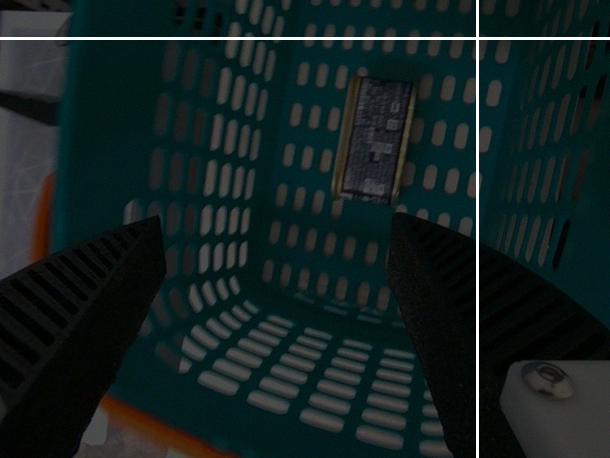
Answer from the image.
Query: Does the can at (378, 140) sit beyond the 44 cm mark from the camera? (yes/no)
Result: no
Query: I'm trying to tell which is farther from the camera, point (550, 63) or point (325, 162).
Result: point (325, 162)
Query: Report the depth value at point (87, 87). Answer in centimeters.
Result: approximately 20.0 cm
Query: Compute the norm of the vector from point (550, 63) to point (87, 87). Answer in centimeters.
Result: approximately 27.9 cm
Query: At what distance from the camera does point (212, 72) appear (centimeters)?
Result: approximately 28.8 cm
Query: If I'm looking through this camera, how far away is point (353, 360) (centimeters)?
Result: approximately 31.8 cm
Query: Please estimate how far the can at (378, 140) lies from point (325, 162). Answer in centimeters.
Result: approximately 7.5 cm
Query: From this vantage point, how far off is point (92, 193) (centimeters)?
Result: approximately 21.6 cm
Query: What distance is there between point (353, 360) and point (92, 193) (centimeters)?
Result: approximately 21.5 cm
